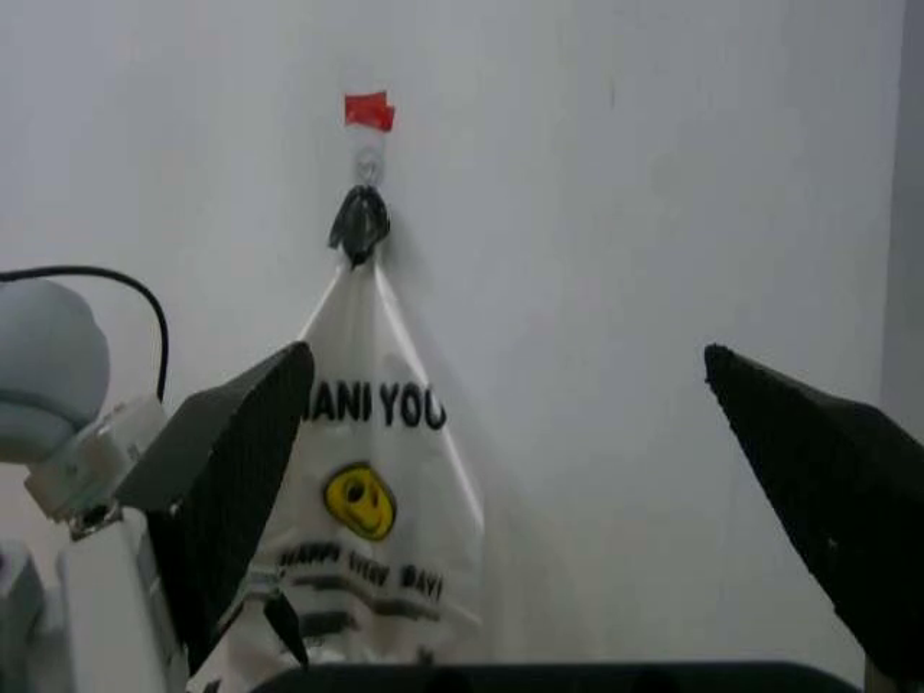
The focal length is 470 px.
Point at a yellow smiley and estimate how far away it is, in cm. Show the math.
Position in the image: (357, 494)
Edges: (335, 473), (388, 531)
Apparent size = sqrt((388 - 335)^2 + (531 - 473)^2) = 79 px
Real size: about 8.8 cm
Depth = focal length * real size / apparent size = 470 * 8.8 / 79 = 52.4 cm
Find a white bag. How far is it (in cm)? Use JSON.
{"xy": [370, 542], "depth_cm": 52.7}
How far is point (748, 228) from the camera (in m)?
0.455
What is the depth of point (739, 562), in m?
0.468
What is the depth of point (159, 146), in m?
0.594
